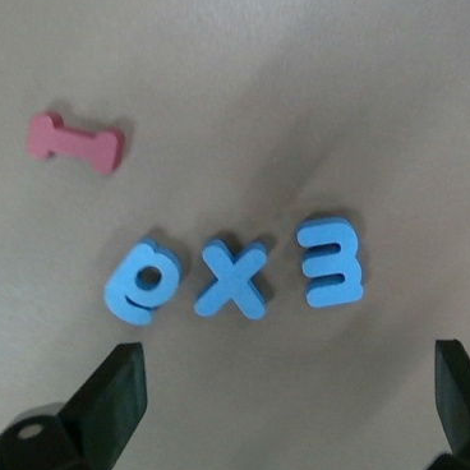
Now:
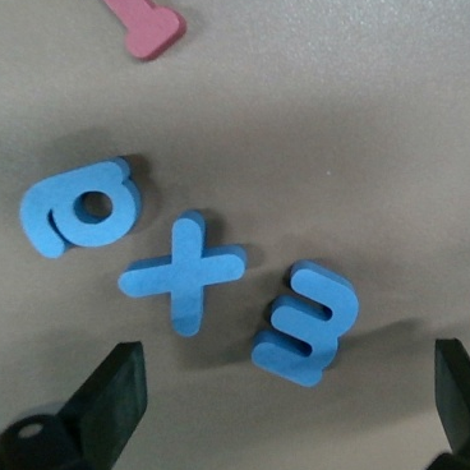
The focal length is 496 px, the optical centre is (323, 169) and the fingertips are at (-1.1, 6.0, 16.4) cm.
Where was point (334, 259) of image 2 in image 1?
[319, 209]
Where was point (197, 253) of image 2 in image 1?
[229, 263]
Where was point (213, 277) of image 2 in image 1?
[250, 271]
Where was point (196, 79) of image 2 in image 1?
[152, 159]
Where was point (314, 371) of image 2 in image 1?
[355, 287]
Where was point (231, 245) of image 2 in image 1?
[248, 244]
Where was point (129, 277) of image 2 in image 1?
[200, 305]
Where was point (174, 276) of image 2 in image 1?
[226, 286]
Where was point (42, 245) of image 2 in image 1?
[137, 320]
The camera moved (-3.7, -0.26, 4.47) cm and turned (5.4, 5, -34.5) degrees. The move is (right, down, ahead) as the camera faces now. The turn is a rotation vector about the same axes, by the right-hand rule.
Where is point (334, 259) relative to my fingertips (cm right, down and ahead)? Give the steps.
Same point in image 1: (319, 209)
Lens distortion: small
With the camera's turn undone = (319, 209) rotated by (-5.4, -5, 34.5) degrees = (242, 232)
Parallax in x = 242 - 334 = -92 px
Pixels from centre = 242 - 323 = -81 px
Depth = (focal length × move right - pixels from centre × move ahead) / parallax = (496 × (-3.7) - (-81) × 4.47) / (-92) = (-1835.2 - (-362.07)) / (-92) = -1473.13 / (-92) = 16.0 cm
Right of the camera = (x - centre x) × depth / focal length = (334 - 323) × 16.0 / 496 = 0.4 cm
Down from the camera = (y - centre y) × depth / focal length = (259 - 169) × 16.0 / 496 = 2.9 cm
From the fingertips = (right, down, depth) - fingertips = (0.4, 2.9, 16.0) - (-1.1, 6.0, 16.4) = (1.5, -3.1, -0.4) cm
Between the fingers? no
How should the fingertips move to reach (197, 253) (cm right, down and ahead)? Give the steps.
Same point in image 1: (229, 263)
Lens distortion: small
With the camera's turn undone = (229, 263) rotated by (-5.4, -5, 34.5) degrees = (131, 226)
Parallax in x = 131 - 197 = -66 px
Pixels from centre = 131 - 323 = -192 px
Depth = (focal length × move right - pixels from centre × move ahead) / parallax = (496 × (-3.7) - (-192) × 4.47) / (-66) = (-1835.2 - (-858.24)) / (-66) = -976.96 / (-66) = 14.8 cm
Right of the camera = (x - centre x) × depth / focal length = (197 - 323) × 14.8 / 496 = -3.8 cm
Down from the camera = (y - centre y) × depth / focal length = (253 - 169) × 14.8 / 496 = 2.5 cm
From the fingertips = (right, down, depth) - fingertips = (-3.8, 2.5, 14.8) - (-1.1, 6.0, 16.4) = (-2.7, -3.5, -1.6) cm
Between the fingers? no
